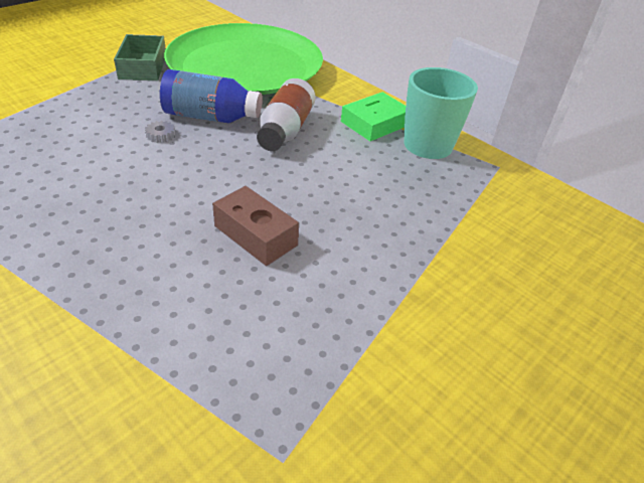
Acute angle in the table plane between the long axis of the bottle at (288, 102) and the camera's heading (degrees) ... 11
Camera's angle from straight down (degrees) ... 47
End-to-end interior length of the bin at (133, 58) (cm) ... 7.6
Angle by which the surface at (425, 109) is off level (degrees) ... 86
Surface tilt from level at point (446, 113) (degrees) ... 86
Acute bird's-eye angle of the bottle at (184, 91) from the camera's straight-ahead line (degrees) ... 84
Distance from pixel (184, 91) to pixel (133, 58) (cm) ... 19.5
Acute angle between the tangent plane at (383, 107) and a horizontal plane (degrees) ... 1
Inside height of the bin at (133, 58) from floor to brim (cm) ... 2.6
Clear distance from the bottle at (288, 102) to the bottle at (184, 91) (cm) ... 1.0
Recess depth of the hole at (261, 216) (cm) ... 0.7
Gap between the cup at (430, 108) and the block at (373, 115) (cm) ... 1.3
